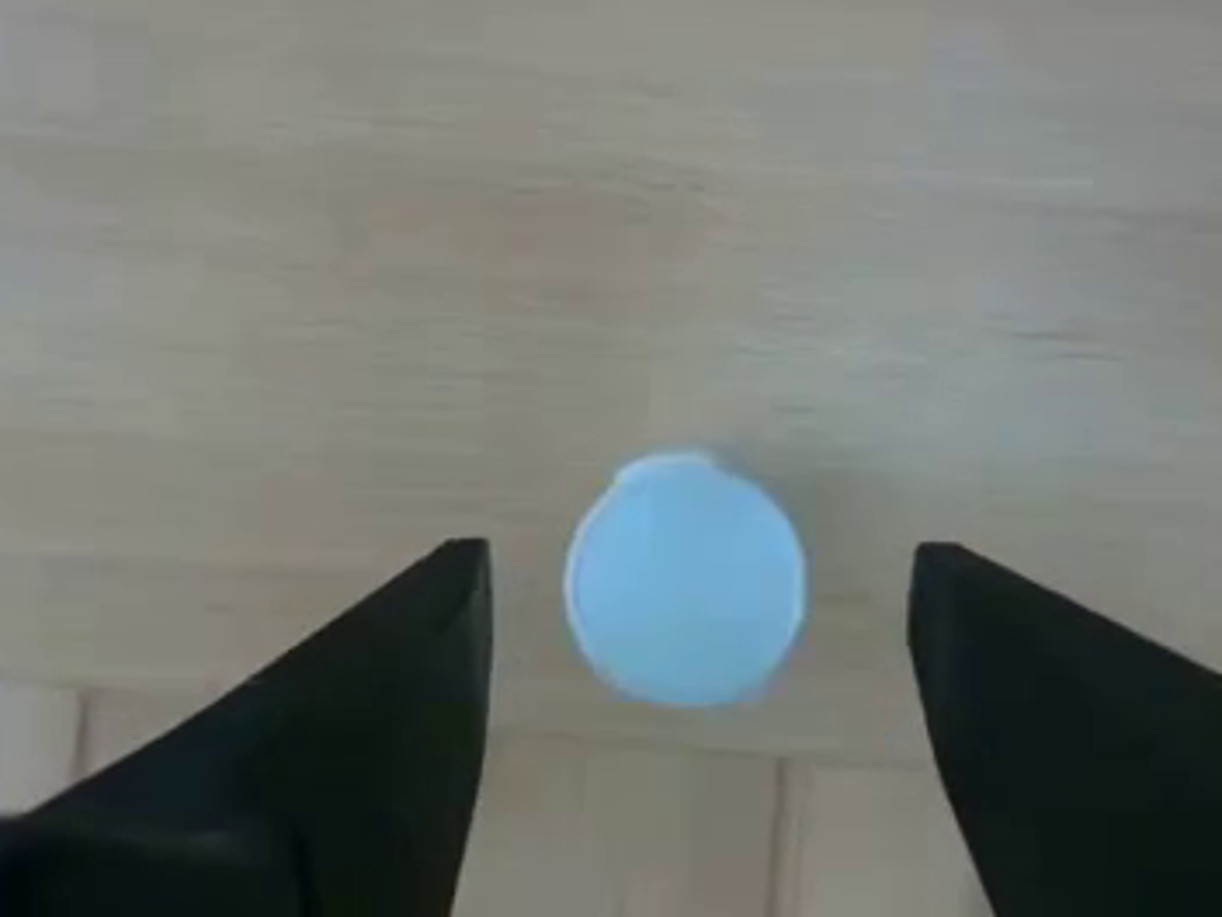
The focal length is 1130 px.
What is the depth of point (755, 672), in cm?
12.0
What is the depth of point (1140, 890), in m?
0.068
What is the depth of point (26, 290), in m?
0.191
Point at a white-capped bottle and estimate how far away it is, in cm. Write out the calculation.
Location: (689, 581)
Edge pixels: (564, 578), (807, 578)
Size in pixels = 807 - 564 = 243 px
Actual size: about 2.6 cm
Depth = focal length * actual size / size in pixels = 1130 * 2.6 / 243 = 12.1 cm
